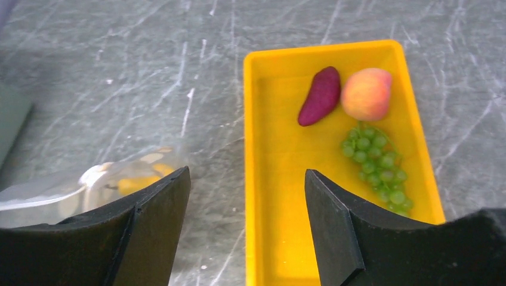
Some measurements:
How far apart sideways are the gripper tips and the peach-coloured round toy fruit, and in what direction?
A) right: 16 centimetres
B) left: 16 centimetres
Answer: A
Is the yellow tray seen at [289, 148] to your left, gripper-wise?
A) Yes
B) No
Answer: B
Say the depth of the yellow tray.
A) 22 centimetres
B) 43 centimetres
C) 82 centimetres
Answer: B
